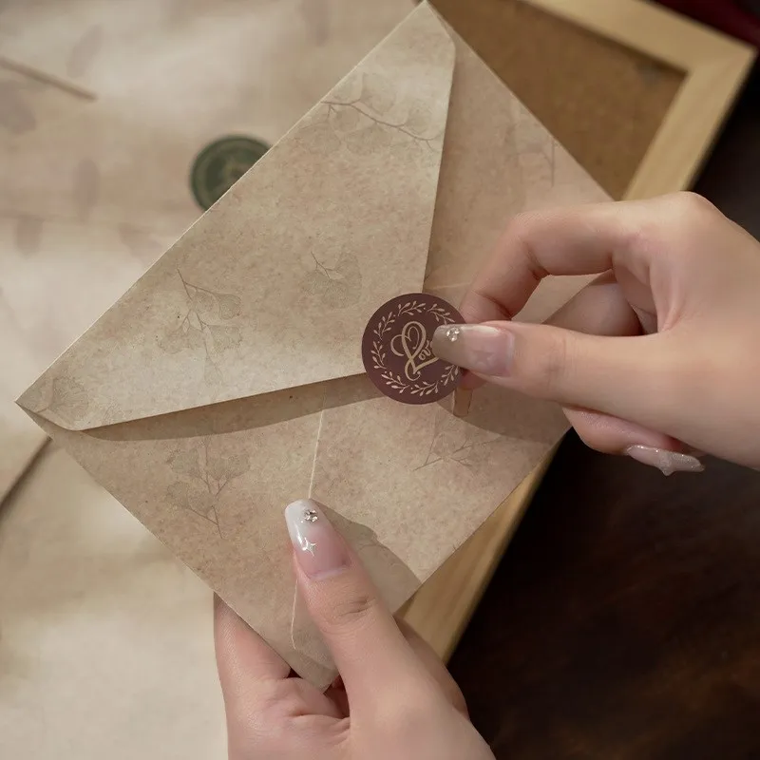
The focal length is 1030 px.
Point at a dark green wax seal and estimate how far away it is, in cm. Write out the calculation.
Location: (222, 166)
Edge pixels: (193, 195), (253, 139)
Size in pixels = √((253 - 193)² + (195 - 139)²) = 82 px
True size ≈ 2.4 cm
Depth = focal length · true size / size in pixels = 1030 · 2.4 / 82 = 30.1 cm
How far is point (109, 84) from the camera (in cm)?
29.3
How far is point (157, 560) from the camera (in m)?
0.287
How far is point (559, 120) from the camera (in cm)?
32.0
